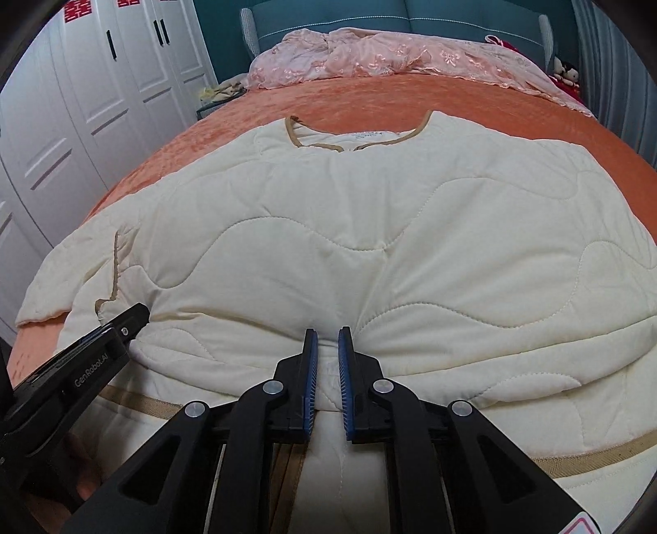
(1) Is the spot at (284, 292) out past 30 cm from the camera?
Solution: Nope
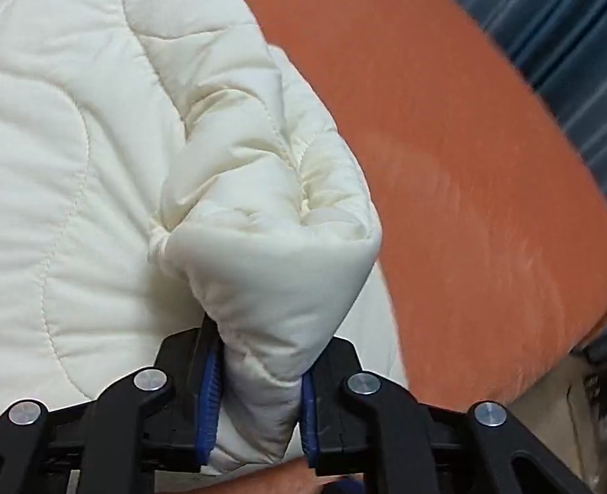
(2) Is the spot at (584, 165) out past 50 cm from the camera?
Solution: Yep
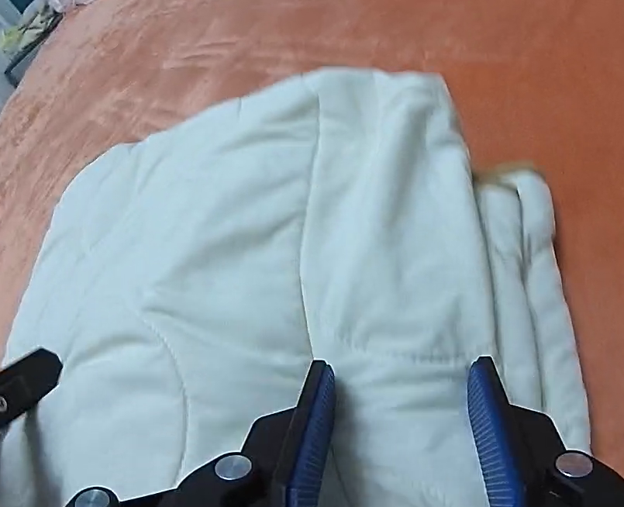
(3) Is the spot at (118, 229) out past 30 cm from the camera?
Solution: Nope
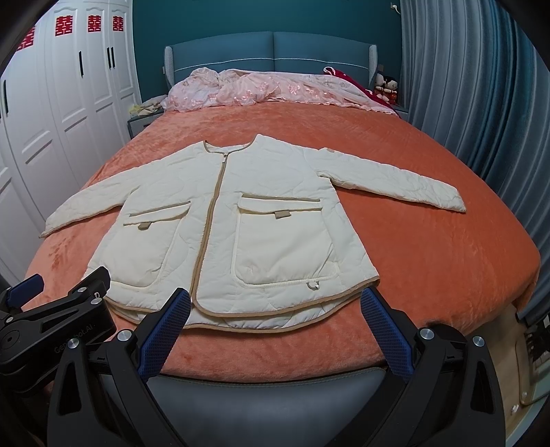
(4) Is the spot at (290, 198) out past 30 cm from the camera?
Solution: Yep
